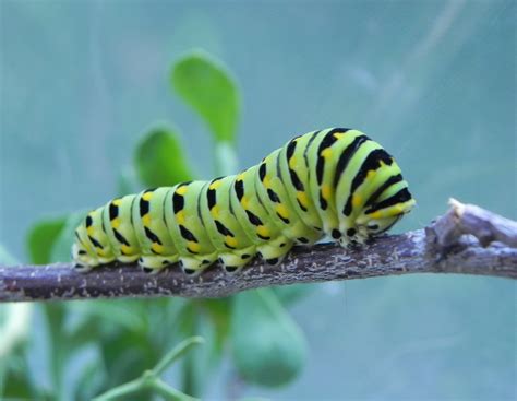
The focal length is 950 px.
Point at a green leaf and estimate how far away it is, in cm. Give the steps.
Location: (265, 340)
Edge pixels: (249, 291), (281, 385)
Size in the image = sqrt((281 - 249)^2 + (385 - 291)^2) = 99 px
True size ≈ 1.5 cm
Depth = focal length * true size / size in the image = 950 * 1.5 / 99 = 14.4 cm
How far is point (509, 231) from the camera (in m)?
0.09
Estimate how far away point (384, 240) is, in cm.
9.9
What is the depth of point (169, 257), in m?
0.12
